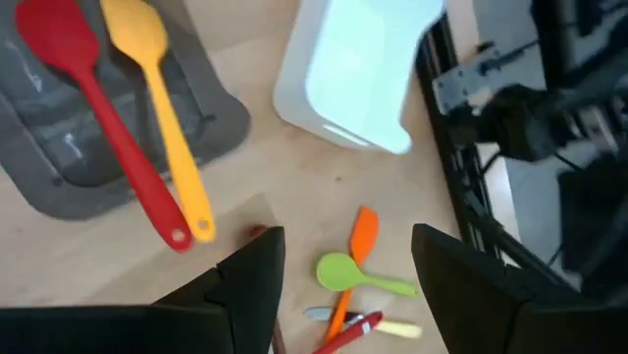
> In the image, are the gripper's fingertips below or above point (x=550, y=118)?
below
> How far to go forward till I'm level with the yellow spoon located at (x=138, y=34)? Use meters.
0.168
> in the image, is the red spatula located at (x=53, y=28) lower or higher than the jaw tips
higher
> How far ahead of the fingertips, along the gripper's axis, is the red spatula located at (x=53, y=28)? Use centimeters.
14.3
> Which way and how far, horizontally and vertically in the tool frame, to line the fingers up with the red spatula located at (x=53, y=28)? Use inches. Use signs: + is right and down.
[-7.6, -3.1]
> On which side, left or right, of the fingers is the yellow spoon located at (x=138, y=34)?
left
